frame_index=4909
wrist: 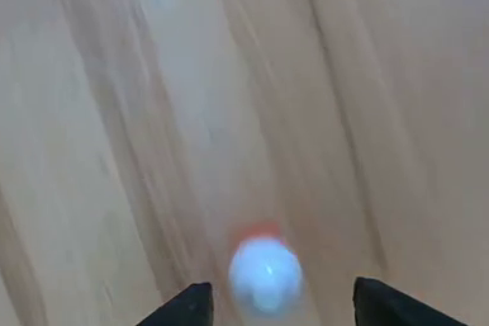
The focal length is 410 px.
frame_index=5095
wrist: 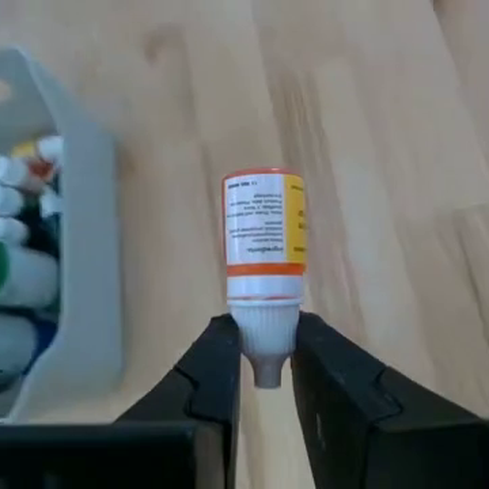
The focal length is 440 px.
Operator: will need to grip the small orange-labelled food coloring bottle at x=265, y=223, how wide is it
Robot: ~1.7cm
